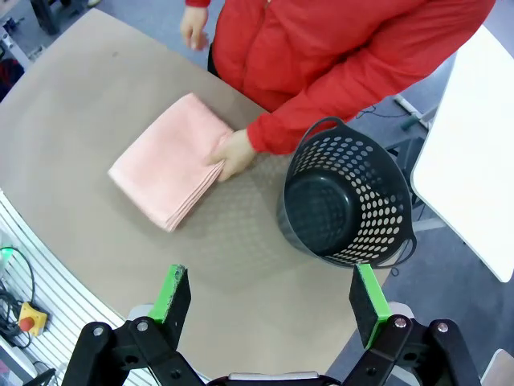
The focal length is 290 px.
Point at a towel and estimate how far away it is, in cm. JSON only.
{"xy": [169, 158], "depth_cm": 58.9}
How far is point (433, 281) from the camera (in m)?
1.640
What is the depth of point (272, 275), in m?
0.634
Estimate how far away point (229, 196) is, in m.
0.654
